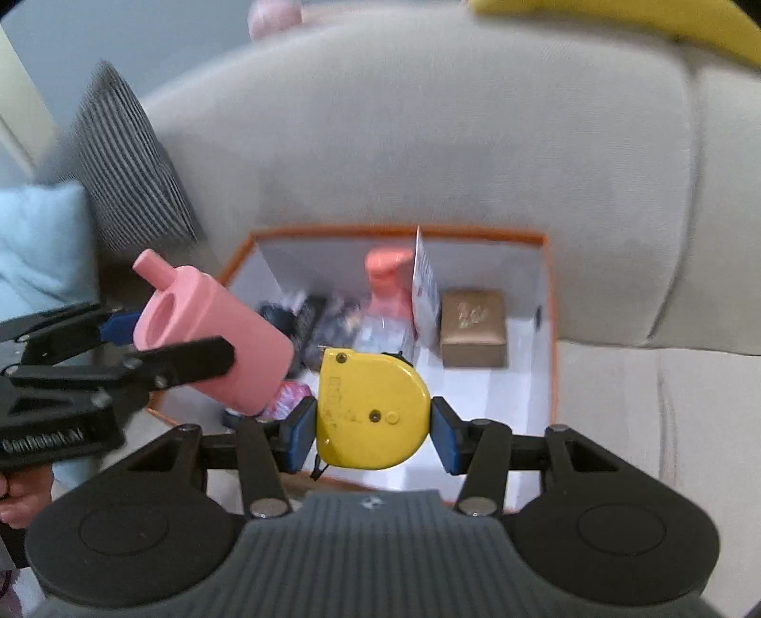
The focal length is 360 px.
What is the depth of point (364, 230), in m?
0.31
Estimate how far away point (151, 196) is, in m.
0.32
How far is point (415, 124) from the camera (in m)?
0.24
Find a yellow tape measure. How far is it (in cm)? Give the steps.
Pixel: (371, 409)
Edge pixels: (317, 406), (429, 414)
Apparent size = √((429 − 317)² + (414 − 406)²) = 112 px
Physical size ≈ 3.9 cm
Distance = focal length × physical size / apparent size = 360 × 3.9 / 112 = 12.5 cm
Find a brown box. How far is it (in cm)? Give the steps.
Pixel: (472, 328)
Edge pixels: (473, 289), (473, 368)
Apparent size = 368 − 289 = 79 px
Physical size ≈ 7.5 cm
Distance = focal length × physical size / apparent size = 360 × 7.5 / 79 = 34.2 cm
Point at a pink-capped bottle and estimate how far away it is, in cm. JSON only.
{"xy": [388, 295], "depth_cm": 32.4}
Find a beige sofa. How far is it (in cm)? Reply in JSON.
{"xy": [428, 119], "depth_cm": 23.6}
